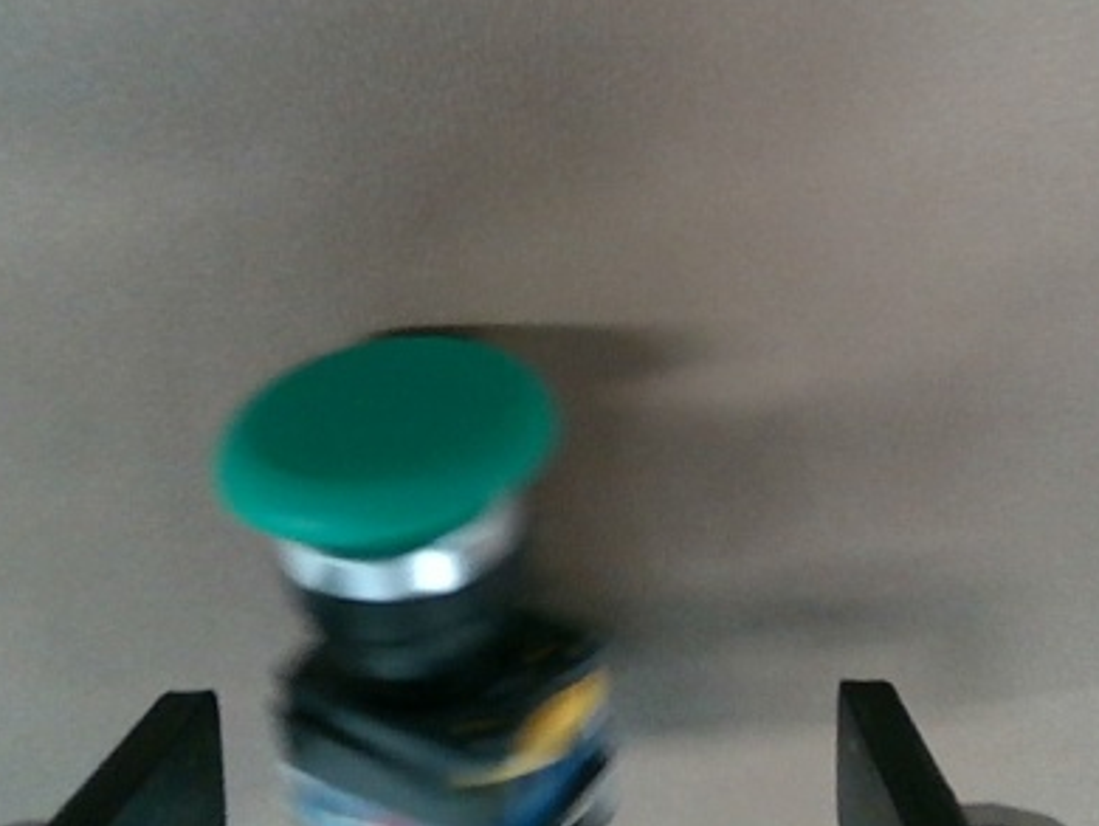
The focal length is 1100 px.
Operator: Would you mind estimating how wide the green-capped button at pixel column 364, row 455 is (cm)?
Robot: about 3.6 cm
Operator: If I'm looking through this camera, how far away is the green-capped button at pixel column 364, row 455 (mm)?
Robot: about 118 mm
